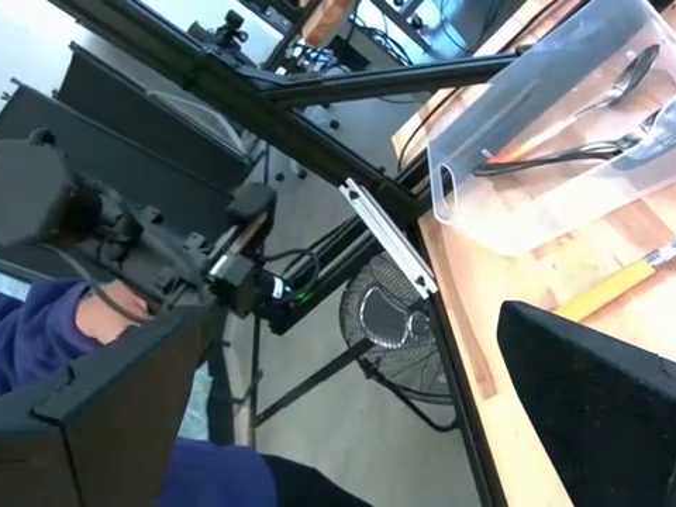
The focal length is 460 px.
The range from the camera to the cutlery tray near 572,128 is 0.428 meters.
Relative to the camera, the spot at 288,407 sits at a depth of 2.071 meters.
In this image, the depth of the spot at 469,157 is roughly 0.471 meters.
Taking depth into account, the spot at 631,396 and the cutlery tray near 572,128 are 0.418 meters apart.
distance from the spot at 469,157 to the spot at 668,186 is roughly 0.175 meters
